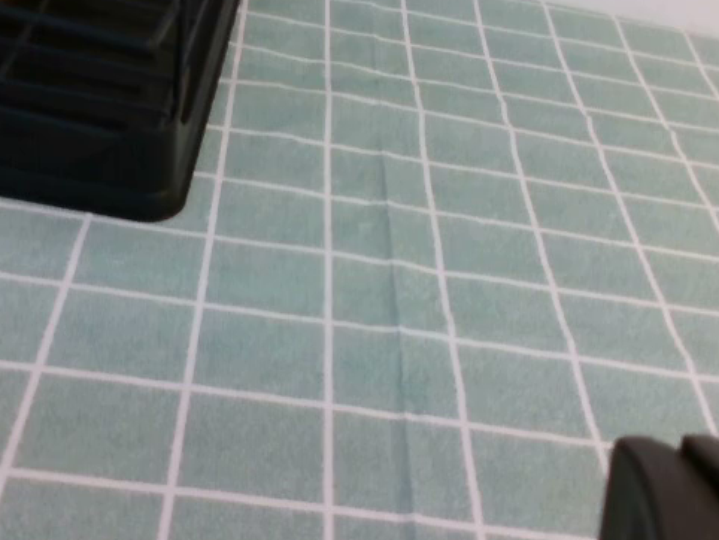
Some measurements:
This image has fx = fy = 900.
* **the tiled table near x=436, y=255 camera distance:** 38.8 centimetres
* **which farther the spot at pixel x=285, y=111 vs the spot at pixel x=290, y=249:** the spot at pixel x=285, y=111
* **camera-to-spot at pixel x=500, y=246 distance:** 40.5 centimetres
